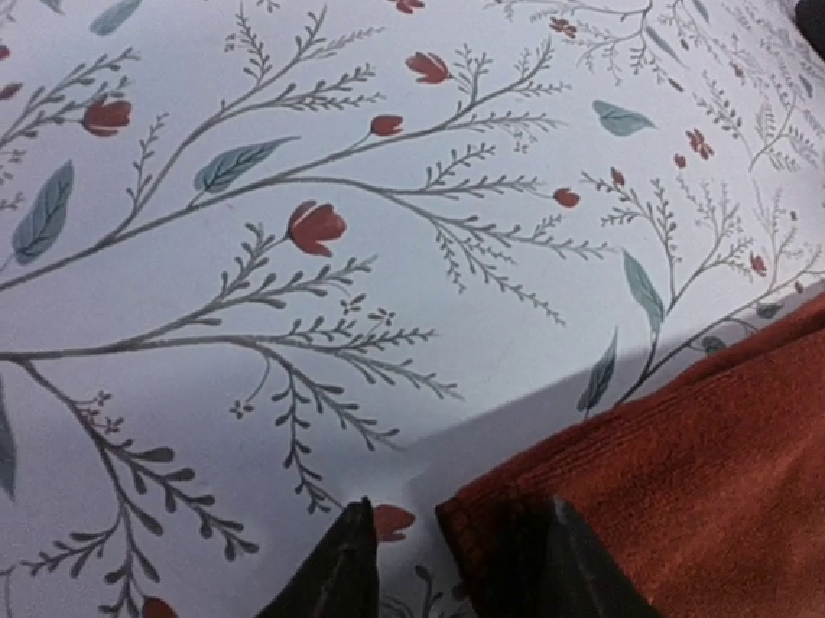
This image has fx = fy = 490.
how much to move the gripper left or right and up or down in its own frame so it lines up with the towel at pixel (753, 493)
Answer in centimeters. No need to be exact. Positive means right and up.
9, -2
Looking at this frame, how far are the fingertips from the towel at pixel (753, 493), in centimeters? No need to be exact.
9
